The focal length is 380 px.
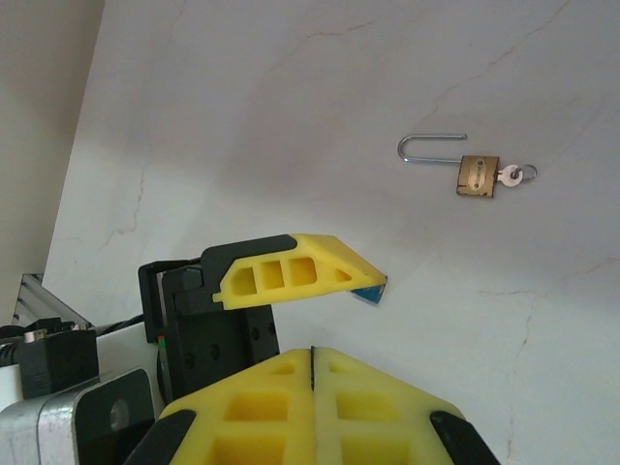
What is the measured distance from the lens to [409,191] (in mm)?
316

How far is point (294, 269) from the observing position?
14.8 centimetres

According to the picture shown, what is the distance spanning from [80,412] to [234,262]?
6.9 cm

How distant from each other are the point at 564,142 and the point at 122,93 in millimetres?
540

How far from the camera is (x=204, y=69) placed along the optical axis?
0.455 meters

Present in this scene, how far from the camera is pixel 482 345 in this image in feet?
0.914

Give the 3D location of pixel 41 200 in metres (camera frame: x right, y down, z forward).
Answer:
(-0.444, -0.054, 0.626)

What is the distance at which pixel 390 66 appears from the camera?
33.3cm

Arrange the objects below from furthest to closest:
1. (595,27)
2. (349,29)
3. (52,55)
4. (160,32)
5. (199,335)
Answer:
(52,55), (160,32), (349,29), (595,27), (199,335)

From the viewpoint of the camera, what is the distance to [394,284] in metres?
0.316

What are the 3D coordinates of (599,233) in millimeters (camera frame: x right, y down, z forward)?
(192, 1, 248)

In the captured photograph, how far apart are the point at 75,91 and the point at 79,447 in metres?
0.678

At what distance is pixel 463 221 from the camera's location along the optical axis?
29.2 centimetres

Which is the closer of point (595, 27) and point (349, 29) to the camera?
point (595, 27)

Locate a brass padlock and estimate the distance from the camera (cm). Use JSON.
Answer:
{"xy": [478, 176], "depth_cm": 27.7}

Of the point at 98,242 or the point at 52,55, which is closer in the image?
the point at 98,242

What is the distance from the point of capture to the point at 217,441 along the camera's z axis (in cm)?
5.8

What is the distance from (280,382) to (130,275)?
1.581 ft
